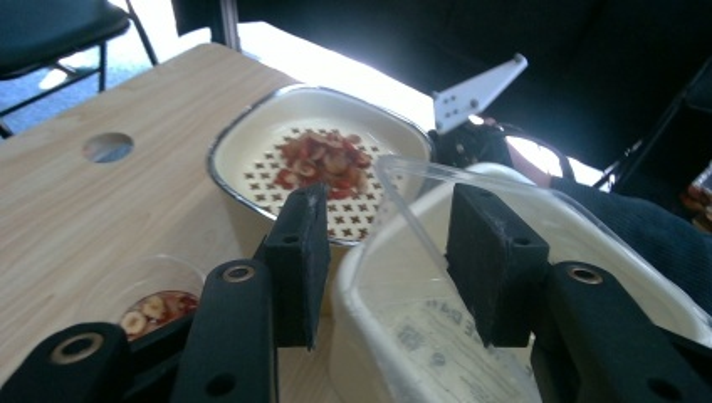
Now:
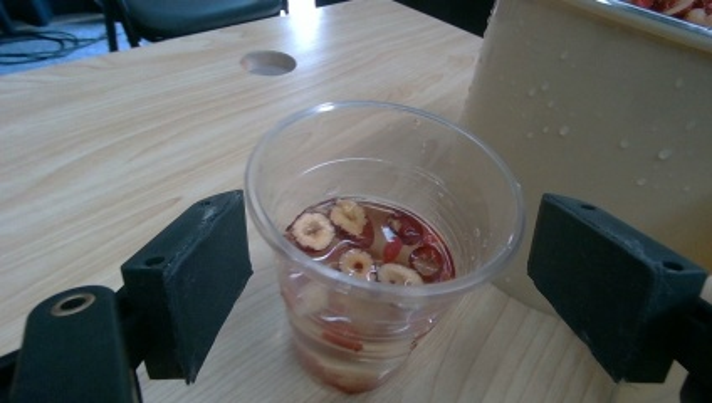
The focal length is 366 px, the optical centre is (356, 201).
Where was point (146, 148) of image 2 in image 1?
[15, 259]
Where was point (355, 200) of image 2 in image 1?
[158, 295]
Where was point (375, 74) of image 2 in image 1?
[202, 140]
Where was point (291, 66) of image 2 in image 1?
[130, 144]
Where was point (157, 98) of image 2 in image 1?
[12, 207]
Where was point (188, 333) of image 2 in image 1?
on the gripper
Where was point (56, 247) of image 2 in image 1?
out of view
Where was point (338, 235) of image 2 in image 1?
[147, 321]
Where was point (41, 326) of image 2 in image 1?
on the gripper
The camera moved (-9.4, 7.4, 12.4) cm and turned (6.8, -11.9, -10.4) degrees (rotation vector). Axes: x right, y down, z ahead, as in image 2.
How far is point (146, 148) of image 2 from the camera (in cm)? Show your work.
Match in image 1: (15, 259)
Lens distortion: small
Corrected for the turn = (15, 259) rotated by (-6.8, 11.9, 10.4) degrees = (124, 244)
Disparity in y = 244 - 148 = 96 px
Pixels from centre = 244 - 201 = 43 px
Depth = (focal length * move down - pixels from centre * move ahead) / disparity = (366 * 7.4 - 43 * 12.4) / 96 = (2708.4 - 533.2) / 96 = 2175.2 / 96 = 22.7 cm
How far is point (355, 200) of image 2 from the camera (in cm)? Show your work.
Match in image 1: (158, 295)
Lens distortion: small
Corrected for the turn = (158, 295) rotated by (-6.8, 11.9, 10.4) degrees = (227, 303)
Disparity in x = 227 - 355 = -128 px
Pixels from centre = 227 - 356 = -129 px
Depth = (focal length * move right - pixels from centre * move ahead) / disparity = (366 * (-9.4) - (-129) * 12.4) / (-128) = (-3440.4 - (-1599.6)) / (-128) = -1840.8 / (-128) = 14.4 cm
